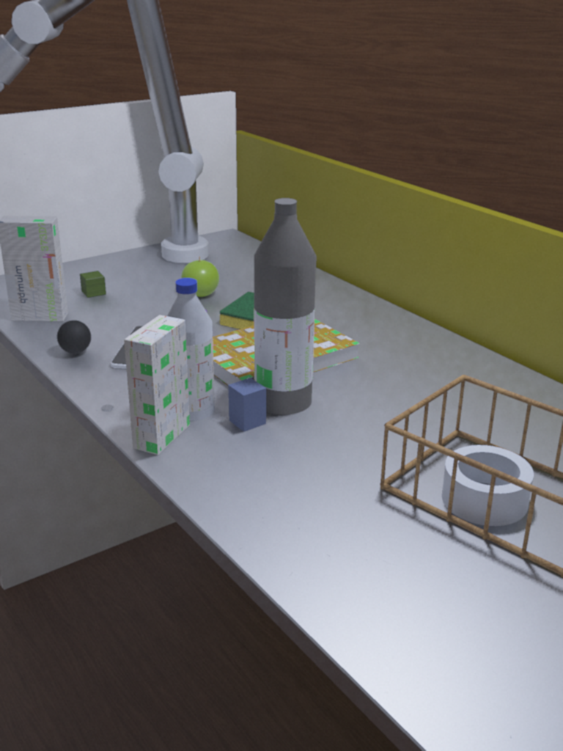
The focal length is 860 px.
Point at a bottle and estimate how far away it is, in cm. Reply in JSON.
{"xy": [284, 312], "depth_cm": 120.0}
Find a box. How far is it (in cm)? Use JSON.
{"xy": [157, 383], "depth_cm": 113.3}
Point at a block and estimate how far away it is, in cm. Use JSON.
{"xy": [92, 284], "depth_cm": 166.4}
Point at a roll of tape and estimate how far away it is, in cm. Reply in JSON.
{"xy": [477, 494], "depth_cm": 102.6}
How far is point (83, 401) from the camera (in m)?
1.305
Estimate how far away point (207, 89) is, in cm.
465.0
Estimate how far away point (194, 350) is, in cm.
120.7
